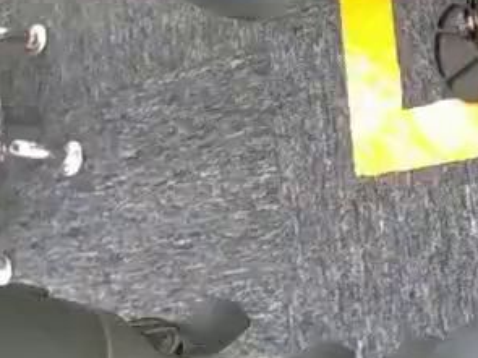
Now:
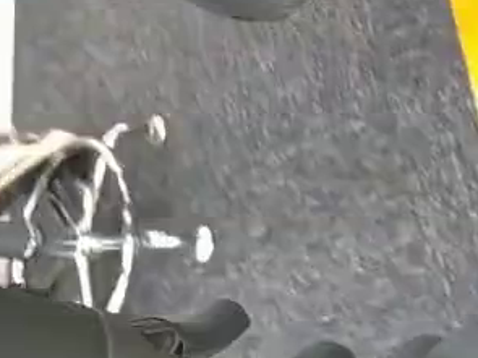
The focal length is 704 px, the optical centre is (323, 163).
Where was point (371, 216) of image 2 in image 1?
[236, 151]
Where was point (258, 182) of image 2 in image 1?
[133, 104]
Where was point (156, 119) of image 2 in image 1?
[38, 27]
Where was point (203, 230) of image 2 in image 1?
[73, 146]
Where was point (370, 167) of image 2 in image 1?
[241, 104]
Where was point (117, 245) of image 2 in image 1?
out of view
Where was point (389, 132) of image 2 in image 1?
[263, 73]
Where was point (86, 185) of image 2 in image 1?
out of view
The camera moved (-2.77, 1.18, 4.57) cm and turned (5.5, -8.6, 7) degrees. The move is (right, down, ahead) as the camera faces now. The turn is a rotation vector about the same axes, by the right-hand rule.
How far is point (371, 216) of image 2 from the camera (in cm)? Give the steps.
Same point in image 1: (236, 151)
Lens distortion: small
With the camera's turn undone = (236, 151) rotated by (-5.5, 8.6, -7) degrees = (345, 223)
Disparity in x = 345 − 371 = -26 px
Pixels from centre = 345 − 323 = 22 px
Depth = (focal length × move right − pixels from centre × move ahead) / disparity = (704 × (-2.77) − 22 × 4.57) / (-26) = (-1950.08 − 100.54) / (-26) = -2050.62 / (-26) = 78.9 cm
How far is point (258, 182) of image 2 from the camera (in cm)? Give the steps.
Same point in image 1: (133, 104)
Lens distortion: small
With the camera's turn undone = (133, 104) rotated by (-5.5, 8.6, -7) degrees = (241, 189)
Disparity in x = 241 − 258 = -17 px
Pixels from centre = 241 − 323 = -82 px
Depth = (focal length × move right − pixels from centre × move ahead) / disparity = (704 × (-2.77) − (-82) × 4.57) / (-17) = (-1950.08 − (-374.74)) / (-17) = -1575.34 / (-17) = 92.7 cm
